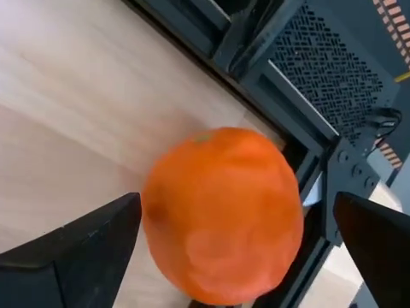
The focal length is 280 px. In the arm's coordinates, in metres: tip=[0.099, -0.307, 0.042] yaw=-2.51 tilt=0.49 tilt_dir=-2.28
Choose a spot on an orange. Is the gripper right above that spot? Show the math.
Orange: at (222, 213)
Where the gripper would land: (236, 201)
Offset right in the image ≈ -0.007 m
Offset up in the image ≈ -0.002 m
Image right, in the arm's axes = (cos(yaw), sin(yaw)) = (cos(-2.51), sin(-2.51)) = (-0.807, -0.590)
Image up, in the arm's axes = (-sin(yaw), cos(yaw)) = (0.590, -0.807)
Move = offset right · image right + offset up · image up = -0.007 · (-0.807, -0.590) + (-0.002) · (0.590, -0.807) = (0.004, 0.006) m
Goal = tip + move = (0.099, -0.307) + (0.004, 0.006) = (0.103, -0.301) m
Distance to move = √(0.004² + 0.006²) = 0.007 m
Lined up (within 0.02 m)? 0.007 < 0.02, so yes
